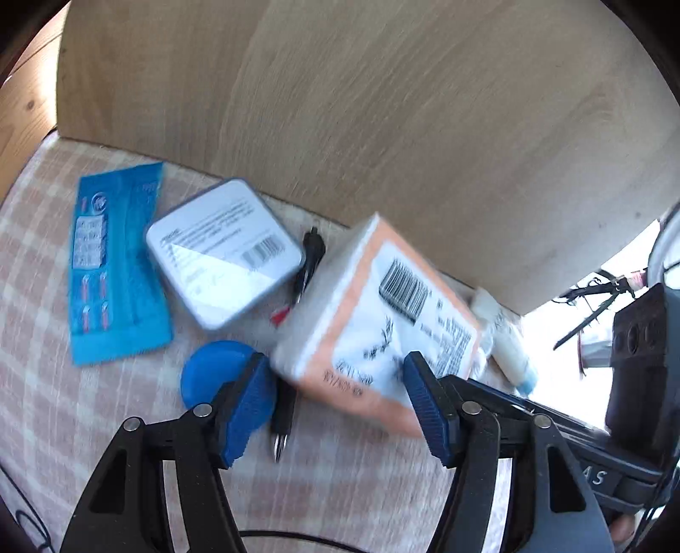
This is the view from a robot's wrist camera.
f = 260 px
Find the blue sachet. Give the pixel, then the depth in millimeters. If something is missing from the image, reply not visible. (114, 264), 106 millimetres
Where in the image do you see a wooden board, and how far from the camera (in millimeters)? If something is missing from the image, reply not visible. (382, 127), 119 millimetres
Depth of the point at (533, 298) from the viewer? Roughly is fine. 237 millimetres.
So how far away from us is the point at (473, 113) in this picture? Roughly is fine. 103 millimetres.
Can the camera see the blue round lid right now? Yes.
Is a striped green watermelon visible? No.
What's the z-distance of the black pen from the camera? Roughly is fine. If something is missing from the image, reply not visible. 126 millimetres.
